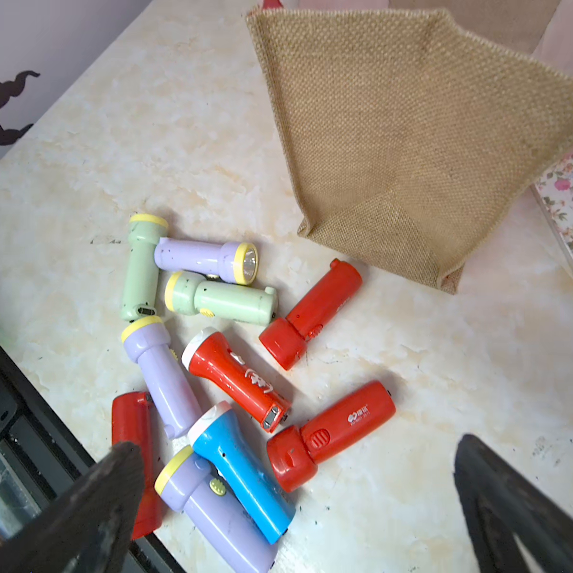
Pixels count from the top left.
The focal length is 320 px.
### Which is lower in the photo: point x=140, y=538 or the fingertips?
Point x=140, y=538.

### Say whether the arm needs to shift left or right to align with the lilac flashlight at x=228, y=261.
Left.

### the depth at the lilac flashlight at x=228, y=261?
14 in.

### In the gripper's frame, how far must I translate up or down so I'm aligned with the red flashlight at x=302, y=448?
7 in down.

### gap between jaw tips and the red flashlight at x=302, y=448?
8 in.

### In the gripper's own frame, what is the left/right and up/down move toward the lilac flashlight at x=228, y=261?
3 in left, 2 in down.

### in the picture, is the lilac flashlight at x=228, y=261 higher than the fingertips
Yes.

